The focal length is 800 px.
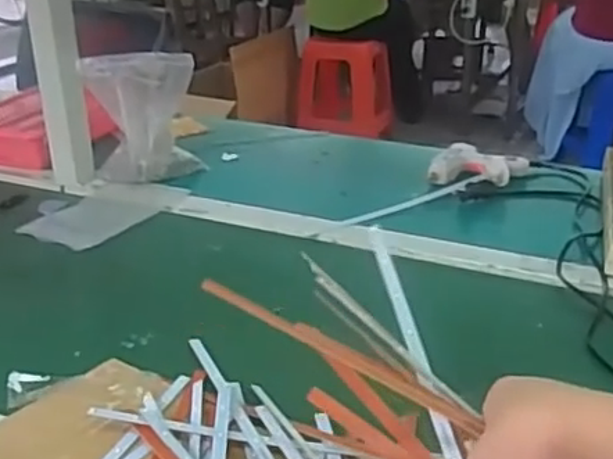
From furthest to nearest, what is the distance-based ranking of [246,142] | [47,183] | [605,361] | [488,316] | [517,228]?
[246,142]
[47,183]
[517,228]
[488,316]
[605,361]

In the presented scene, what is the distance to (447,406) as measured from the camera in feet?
1.573

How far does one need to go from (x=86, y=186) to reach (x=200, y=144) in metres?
0.206

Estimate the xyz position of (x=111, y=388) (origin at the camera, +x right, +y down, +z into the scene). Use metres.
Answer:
(-0.158, 0.129, 0.648)

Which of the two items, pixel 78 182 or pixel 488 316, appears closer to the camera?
pixel 488 316

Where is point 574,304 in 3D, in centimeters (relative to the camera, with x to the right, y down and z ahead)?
(26.1, 7.3, 77.6)

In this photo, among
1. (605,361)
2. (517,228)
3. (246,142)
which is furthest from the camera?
(246,142)

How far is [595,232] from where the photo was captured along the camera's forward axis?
90.9cm

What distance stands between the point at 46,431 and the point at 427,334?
0.353m

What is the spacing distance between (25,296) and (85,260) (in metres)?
0.079

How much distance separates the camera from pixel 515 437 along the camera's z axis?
0.408 metres

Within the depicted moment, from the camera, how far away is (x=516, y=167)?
1.069 metres

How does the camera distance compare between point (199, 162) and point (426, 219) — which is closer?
point (426, 219)

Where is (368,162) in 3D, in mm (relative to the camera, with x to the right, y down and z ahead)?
(89, -96, 1154)

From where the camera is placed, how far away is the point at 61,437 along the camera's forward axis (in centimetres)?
58.7

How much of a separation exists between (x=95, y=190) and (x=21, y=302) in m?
0.248

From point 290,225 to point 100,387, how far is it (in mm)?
369

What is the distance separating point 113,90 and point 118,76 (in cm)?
2.0

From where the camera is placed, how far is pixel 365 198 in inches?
41.25

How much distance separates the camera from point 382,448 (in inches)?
20.73

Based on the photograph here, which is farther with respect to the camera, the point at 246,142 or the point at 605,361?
the point at 246,142

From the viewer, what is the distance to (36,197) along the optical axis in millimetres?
1057

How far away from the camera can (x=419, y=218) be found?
1012 mm
